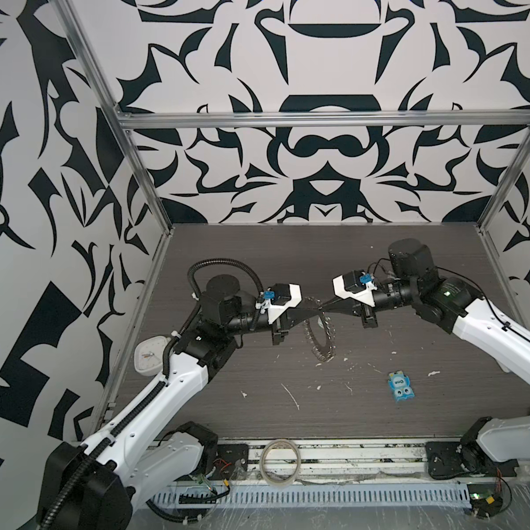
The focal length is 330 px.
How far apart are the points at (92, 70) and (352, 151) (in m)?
0.718
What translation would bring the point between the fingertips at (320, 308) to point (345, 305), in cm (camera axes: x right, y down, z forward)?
4.5, -1.2, -4.1
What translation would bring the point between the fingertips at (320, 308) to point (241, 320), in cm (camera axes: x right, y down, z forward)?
-14.8, 1.5, -4.4
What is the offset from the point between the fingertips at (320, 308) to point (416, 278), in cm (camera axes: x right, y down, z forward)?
16.1, -6.6, -9.0
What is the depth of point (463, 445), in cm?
69.4
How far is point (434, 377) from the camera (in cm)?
88.1
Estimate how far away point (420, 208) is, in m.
1.232
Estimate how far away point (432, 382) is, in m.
0.871
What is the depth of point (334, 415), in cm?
82.4
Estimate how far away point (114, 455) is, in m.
0.410
